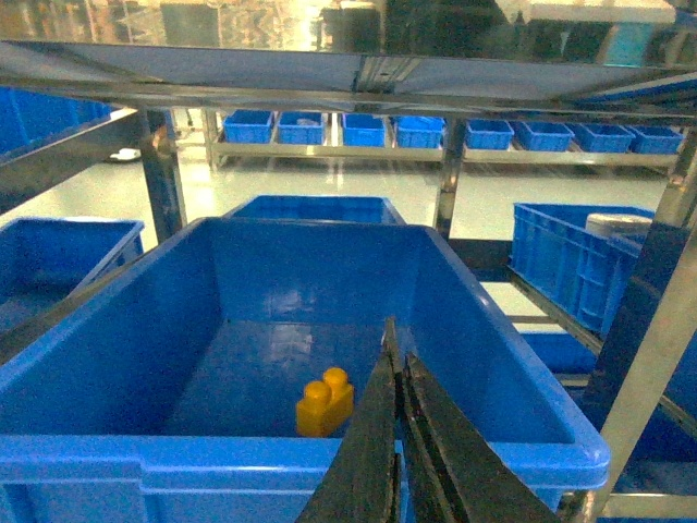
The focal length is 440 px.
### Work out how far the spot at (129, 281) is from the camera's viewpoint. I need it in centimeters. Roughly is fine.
41

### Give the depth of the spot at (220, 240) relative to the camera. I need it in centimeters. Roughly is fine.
66

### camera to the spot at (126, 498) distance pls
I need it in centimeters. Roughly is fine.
22

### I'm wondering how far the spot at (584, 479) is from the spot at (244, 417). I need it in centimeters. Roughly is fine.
37

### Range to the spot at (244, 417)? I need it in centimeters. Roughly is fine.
50

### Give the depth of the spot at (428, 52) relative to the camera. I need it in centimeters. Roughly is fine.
23

